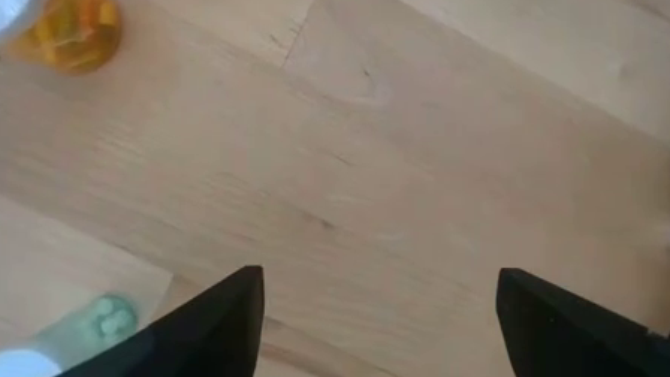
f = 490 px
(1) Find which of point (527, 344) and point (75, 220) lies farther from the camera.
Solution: point (75, 220)
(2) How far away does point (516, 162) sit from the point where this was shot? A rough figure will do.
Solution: about 21 centimeters
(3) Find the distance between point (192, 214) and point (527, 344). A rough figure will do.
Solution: about 15 centimeters
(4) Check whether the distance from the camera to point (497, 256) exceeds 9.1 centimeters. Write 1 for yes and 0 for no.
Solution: 1
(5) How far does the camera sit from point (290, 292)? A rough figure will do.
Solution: about 20 centimeters
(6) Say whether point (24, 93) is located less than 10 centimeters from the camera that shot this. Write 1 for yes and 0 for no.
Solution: 0
